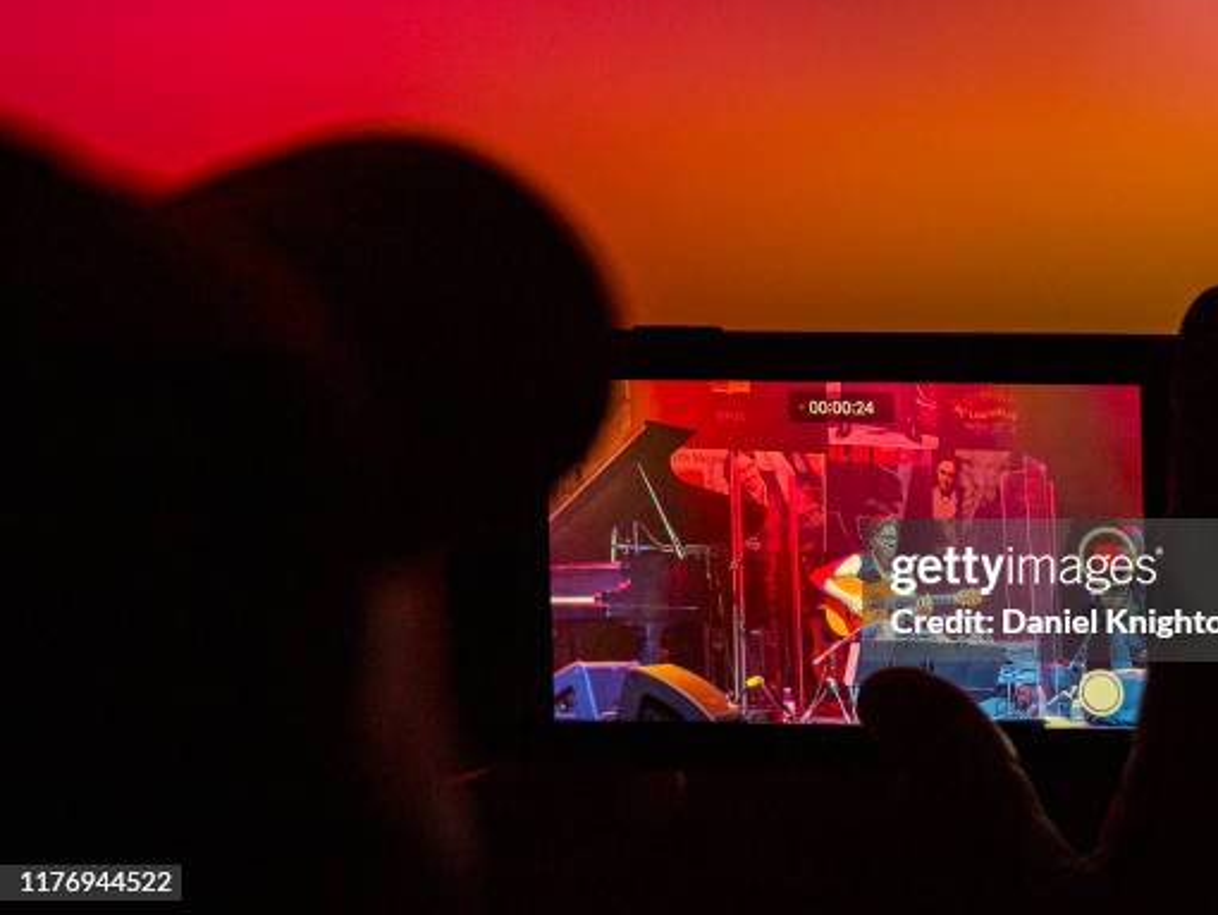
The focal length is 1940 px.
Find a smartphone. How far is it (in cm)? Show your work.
Position in the image: (834, 514)
Edges: (548, 581), (1164, 462)
Span in the image = √((1164 - 548)² + (581 - 462)²) = 627 px
Physical span ≈ 12.5 cm
Distance from the camera = focal length × physical span / span in the image = 1940 × 12.5 / 627 = 38.7 cm
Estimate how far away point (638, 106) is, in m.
0.455
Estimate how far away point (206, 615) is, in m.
0.240
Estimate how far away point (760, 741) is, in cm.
38.8
